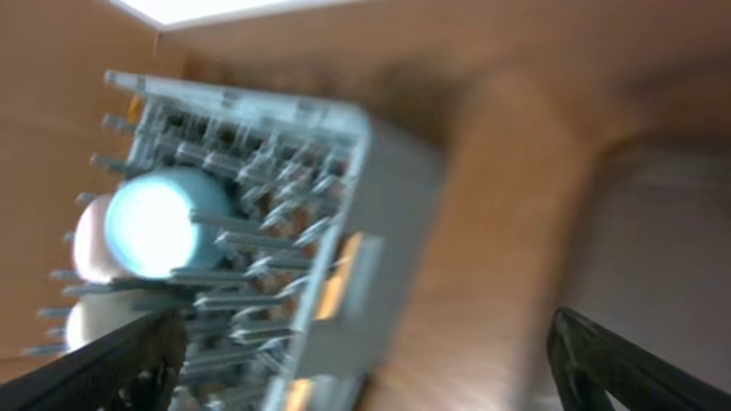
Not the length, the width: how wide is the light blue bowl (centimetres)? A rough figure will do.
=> ~12 cm
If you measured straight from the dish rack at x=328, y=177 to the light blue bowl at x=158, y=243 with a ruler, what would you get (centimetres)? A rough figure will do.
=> ~17 cm
